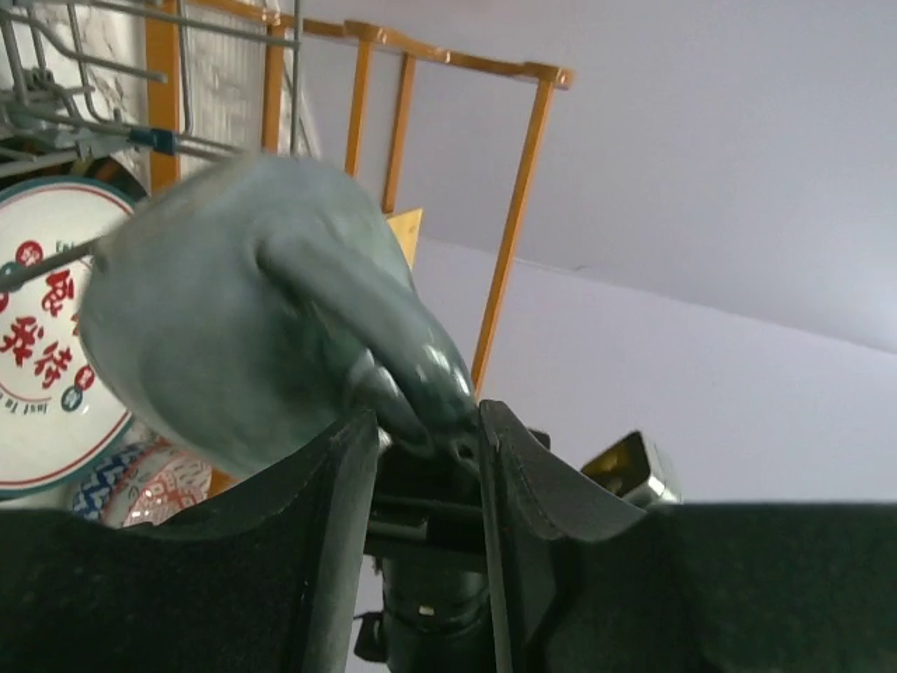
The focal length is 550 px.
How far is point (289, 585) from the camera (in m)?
0.068
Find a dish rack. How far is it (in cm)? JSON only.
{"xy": [42, 111], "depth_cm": 27.6}
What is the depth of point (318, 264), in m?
0.151
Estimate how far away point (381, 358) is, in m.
0.153
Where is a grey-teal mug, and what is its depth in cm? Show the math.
Position in the image: (254, 309)
Edges: (133, 413), (405, 262)
Apparent size = √((405 - 133)² + (413 - 262)²) = 311 px
Physical size ≈ 9.4 cm
Depth = focal length · physical size / apparent size = 550 · 9.4 / 311 = 16.6 cm
